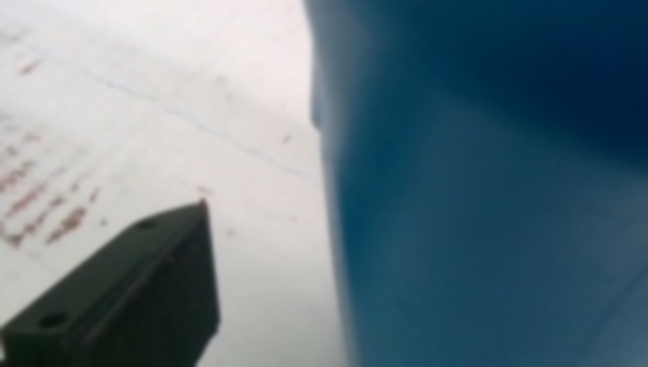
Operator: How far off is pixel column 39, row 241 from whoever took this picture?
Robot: 0.207 m
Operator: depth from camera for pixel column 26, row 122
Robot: 0.245 m
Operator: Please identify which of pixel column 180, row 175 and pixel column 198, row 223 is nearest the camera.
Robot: Pixel column 198, row 223
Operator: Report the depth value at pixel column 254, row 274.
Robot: 0.193 m
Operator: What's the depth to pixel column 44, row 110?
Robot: 0.250 m
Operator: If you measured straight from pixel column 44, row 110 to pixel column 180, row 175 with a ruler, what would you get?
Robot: 0.073 m
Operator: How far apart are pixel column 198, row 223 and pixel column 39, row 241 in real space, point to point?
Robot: 0.138 m
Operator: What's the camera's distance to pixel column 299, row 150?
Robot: 0.227 m
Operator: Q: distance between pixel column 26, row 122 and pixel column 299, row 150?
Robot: 0.114 m
